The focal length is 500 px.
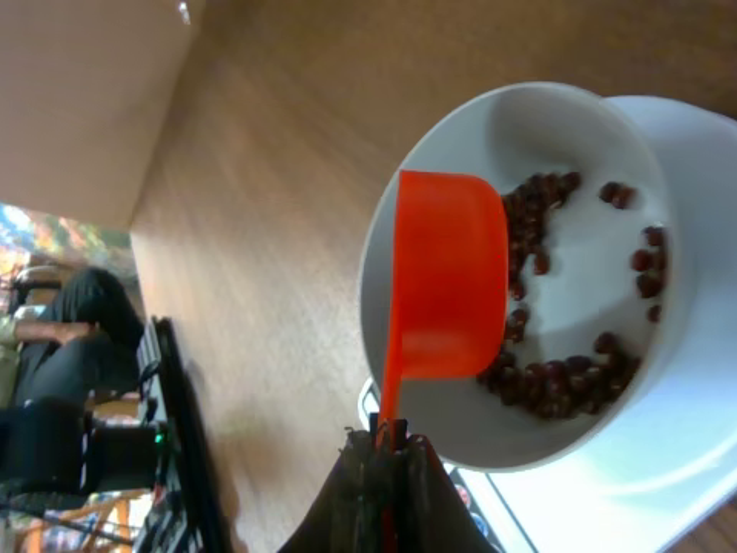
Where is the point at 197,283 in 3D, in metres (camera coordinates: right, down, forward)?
(-0.202, 0.008, 0.604)

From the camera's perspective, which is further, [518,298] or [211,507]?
[211,507]

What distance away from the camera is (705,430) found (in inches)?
5.50

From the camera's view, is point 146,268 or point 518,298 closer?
point 518,298

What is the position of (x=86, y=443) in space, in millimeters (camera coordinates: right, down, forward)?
(-254, 151, 464)

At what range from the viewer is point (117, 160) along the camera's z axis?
0.894m

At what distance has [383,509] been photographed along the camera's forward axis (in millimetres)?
65

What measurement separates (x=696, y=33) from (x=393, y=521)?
231 mm

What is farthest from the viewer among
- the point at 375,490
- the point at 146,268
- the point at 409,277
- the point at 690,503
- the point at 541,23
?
the point at 146,268

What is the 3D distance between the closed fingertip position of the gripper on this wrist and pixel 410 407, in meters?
0.082

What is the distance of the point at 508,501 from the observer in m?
0.204

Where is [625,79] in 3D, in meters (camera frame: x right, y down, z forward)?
(0.117, -0.090, 0.219)

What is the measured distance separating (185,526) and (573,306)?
0.415 m

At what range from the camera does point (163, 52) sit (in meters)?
0.825

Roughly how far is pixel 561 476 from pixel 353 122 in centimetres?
30.0

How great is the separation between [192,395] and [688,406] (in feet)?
1.677

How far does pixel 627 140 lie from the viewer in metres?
0.136

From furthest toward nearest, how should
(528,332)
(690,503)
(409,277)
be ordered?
(528,332) → (690,503) → (409,277)

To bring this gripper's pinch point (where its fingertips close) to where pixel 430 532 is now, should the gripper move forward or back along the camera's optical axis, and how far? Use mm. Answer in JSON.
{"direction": "back", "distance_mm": 37}

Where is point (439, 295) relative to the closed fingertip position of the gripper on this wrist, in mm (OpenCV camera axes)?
(10, -31, 12)

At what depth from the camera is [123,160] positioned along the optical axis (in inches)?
35.38

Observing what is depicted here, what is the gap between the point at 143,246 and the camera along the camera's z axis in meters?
0.836

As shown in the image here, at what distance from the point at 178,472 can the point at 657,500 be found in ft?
1.432

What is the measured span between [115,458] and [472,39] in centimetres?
46.4

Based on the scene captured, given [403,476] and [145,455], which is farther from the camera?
[145,455]

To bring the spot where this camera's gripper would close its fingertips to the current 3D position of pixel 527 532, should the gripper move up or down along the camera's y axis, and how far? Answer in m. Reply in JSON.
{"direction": "down", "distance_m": 0.067}

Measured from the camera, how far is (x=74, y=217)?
36.24 inches
